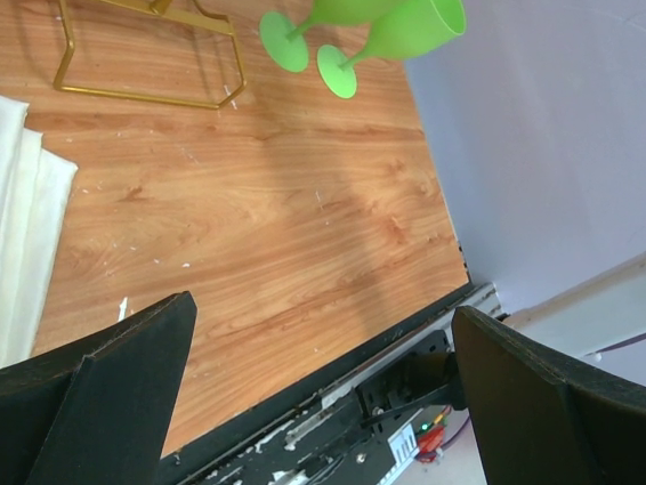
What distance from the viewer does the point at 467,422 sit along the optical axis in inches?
24.48

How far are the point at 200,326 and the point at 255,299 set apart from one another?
6.3cm

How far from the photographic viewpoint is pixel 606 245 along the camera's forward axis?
26.16 inches

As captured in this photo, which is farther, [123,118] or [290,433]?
[290,433]

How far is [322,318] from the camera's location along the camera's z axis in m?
0.478

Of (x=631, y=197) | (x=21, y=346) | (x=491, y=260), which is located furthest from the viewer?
(x=491, y=260)

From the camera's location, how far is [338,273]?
513mm

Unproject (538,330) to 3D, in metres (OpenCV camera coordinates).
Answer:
(0.202, 0.083, 0.413)

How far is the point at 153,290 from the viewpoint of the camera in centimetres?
35.5

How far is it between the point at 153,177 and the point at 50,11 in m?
0.145

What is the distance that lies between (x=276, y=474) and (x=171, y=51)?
0.401 meters

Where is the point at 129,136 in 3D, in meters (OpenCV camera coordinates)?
(-0.161, -0.088, 0.372)

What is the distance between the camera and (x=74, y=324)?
309 millimetres

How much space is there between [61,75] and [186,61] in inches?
5.15

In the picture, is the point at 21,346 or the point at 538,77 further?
the point at 538,77

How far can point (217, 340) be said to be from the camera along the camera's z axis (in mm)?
384

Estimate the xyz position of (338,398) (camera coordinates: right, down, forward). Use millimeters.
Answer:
(16, 166, 469)

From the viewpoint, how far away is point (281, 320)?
43.9 centimetres

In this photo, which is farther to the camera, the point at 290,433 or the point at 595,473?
the point at 290,433

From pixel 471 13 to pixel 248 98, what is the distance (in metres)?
0.453

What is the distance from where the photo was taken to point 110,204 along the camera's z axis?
1.137ft

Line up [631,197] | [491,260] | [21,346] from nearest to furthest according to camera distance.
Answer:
[21,346], [631,197], [491,260]

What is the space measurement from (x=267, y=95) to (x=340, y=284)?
0.227m
